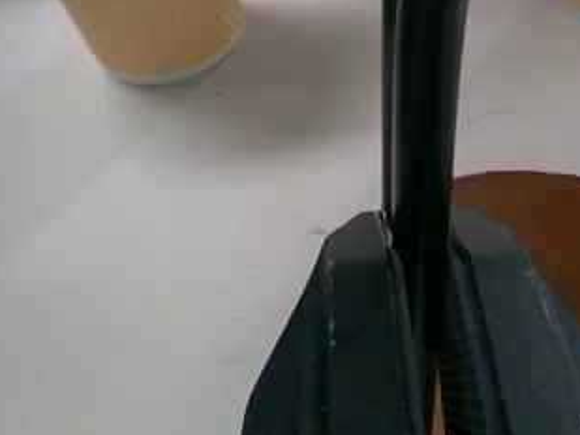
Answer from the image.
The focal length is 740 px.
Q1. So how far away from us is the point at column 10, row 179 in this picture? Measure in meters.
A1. Somewhere near 0.233 m.

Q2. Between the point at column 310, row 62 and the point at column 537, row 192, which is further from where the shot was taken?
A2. The point at column 310, row 62 is the more distant one.

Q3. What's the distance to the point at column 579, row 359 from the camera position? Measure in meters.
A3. It's roughly 0.066 m from the lens.

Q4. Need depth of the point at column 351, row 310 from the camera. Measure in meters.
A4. I'd say 0.072 m.

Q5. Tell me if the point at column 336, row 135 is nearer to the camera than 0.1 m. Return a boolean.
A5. false

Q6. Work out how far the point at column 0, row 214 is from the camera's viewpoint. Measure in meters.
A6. I'd say 0.223 m.

